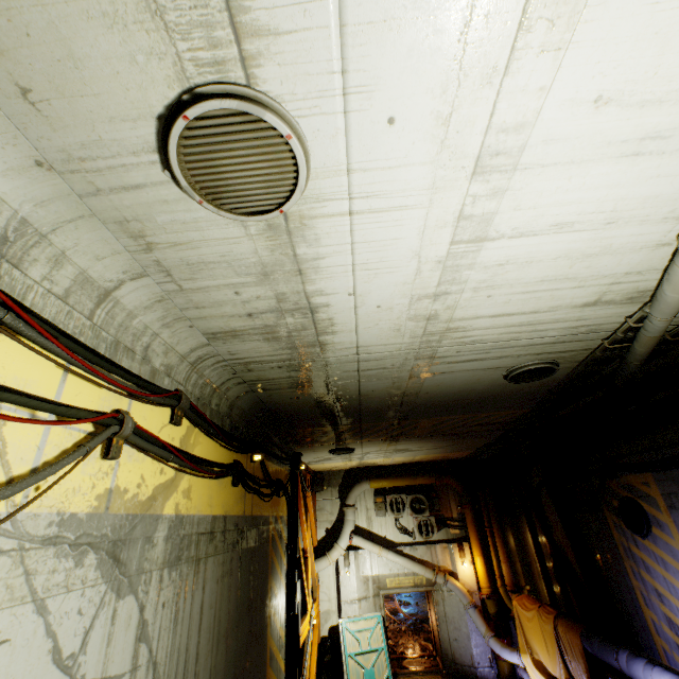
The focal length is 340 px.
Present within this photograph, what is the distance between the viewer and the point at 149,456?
328 cm

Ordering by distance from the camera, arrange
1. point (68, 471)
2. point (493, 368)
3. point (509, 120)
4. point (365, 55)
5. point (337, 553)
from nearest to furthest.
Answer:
point (365, 55)
point (509, 120)
point (68, 471)
point (493, 368)
point (337, 553)

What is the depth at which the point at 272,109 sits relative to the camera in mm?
1771

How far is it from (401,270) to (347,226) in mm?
749

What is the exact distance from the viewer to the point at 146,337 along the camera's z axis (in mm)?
3375

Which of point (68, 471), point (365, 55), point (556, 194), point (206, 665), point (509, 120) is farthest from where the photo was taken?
point (206, 665)

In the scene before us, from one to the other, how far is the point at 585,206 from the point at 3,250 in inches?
156

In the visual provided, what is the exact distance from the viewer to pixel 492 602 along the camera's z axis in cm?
1220

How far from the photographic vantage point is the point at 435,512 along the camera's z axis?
1423 cm

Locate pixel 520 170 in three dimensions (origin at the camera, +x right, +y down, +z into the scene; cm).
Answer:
(120, -112, 225)

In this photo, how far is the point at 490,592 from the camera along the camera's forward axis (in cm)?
1234

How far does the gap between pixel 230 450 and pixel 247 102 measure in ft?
15.9

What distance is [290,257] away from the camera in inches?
111

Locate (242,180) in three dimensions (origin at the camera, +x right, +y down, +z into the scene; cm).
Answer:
(-60, -98, 210)

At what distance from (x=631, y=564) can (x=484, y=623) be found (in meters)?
6.14

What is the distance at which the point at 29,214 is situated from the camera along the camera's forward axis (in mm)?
2133

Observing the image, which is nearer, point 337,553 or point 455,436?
point 455,436

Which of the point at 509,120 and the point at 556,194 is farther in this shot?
the point at 556,194

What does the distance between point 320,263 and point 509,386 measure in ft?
16.5

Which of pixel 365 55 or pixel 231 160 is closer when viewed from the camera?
pixel 365 55

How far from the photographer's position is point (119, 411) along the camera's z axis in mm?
2859

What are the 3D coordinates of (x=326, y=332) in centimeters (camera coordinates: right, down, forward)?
(-16, -8, 401)

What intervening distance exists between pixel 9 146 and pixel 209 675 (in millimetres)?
5566
